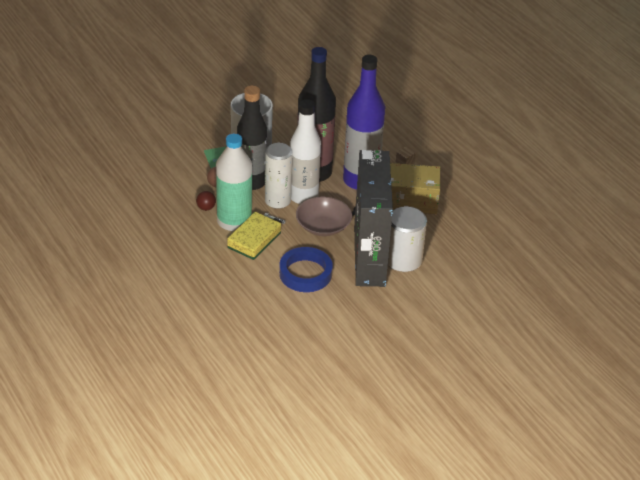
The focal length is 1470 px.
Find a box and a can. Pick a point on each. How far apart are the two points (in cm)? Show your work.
Box: at (372, 218), depth ~ 270.5 cm
Can: at (278, 175), depth ~ 291.7 cm
Offset in the image plane ~ 19.9 cm
Depth offset = 291.7 - 270.5 = 21.2 cm
Total distance = sqrt(offset in the image plane**2 + depth offset**2) = sqrt(19.9**2 + 21.2**2) = 29.1 cm
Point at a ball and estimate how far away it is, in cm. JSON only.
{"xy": [205, 200], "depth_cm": 294.0}
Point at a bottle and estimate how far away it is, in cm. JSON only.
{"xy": [254, 135], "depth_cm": 292.8}
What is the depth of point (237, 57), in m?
3.366
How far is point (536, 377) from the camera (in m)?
2.662
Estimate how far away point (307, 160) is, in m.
2.917
